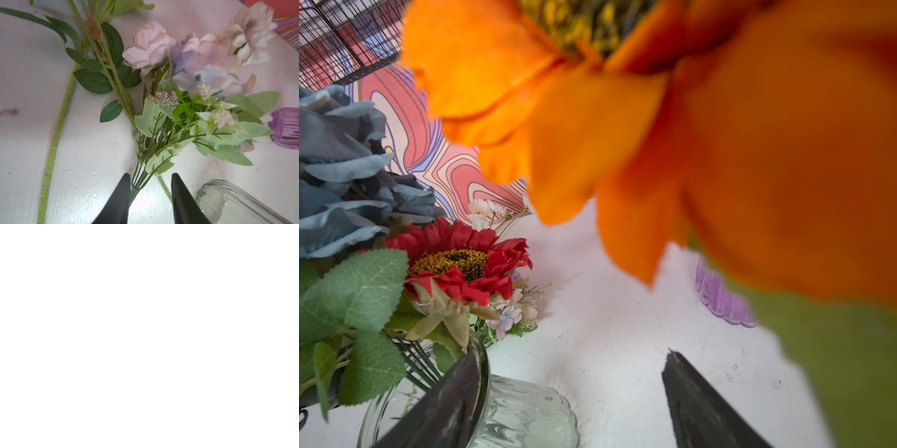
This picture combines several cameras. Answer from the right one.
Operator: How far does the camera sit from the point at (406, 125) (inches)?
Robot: 19.9
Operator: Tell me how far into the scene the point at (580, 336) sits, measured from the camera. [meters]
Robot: 0.386
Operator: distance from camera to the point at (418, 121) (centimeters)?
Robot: 50.2
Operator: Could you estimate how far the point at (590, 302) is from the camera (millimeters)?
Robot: 420
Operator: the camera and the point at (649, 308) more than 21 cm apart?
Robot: Yes
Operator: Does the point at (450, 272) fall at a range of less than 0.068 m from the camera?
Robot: No
